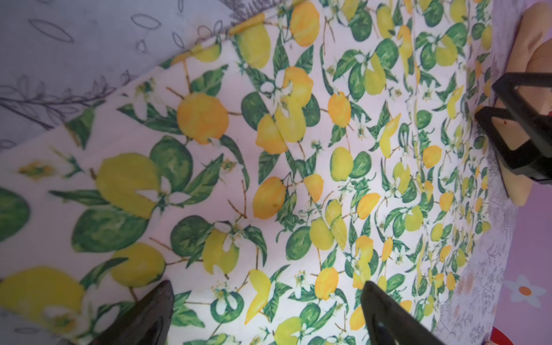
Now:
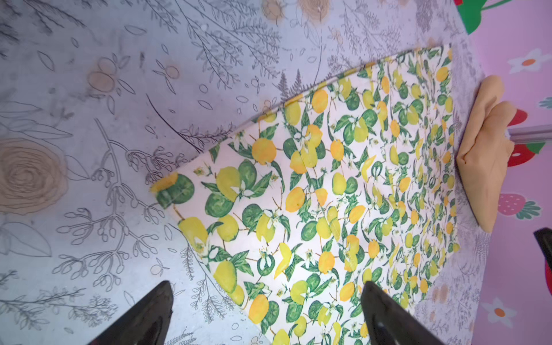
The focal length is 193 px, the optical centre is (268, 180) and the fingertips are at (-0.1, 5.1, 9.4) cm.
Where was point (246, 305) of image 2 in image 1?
out of view
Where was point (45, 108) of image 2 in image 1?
out of view
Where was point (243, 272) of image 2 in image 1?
[183, 325]
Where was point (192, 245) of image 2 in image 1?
[41, 324]
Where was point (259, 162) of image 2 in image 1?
[195, 139]
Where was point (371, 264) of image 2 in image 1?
[384, 269]
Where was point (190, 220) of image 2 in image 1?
[25, 277]
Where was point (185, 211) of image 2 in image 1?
[6, 261]
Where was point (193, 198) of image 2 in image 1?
[28, 229]
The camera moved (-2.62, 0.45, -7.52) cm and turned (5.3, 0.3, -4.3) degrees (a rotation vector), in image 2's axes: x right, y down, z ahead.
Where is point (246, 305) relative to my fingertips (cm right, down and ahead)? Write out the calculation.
Same point in image 1: out of view, so can't triangulate
Estimated depth ≈ 16.4 cm
Right of the camera ≈ -1.9 cm
Down from the camera ≈ 9.9 cm
From the fingertips = (right, down, depth) - fingertips = (-1.9, 9.9, 16.4) - (-0.1, 5.1, 9.4) = (-1.8, 4.8, 7.0) cm
Is that point where the fingertips would close? no
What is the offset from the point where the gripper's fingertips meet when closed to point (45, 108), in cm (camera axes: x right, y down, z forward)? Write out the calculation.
Same point in image 1: out of view, so can't triangulate
Estimated depth ≈ 10.8 cm
Right of the camera ≈ -12.5 cm
Down from the camera ≈ -3.8 cm
From the fingertips = (right, down, depth) - fingertips = (-12.5, -3.8, 10.8) - (-0.1, 5.1, 9.4) = (-12.4, -8.9, 1.4) cm
Is that point where the fingertips would close? no
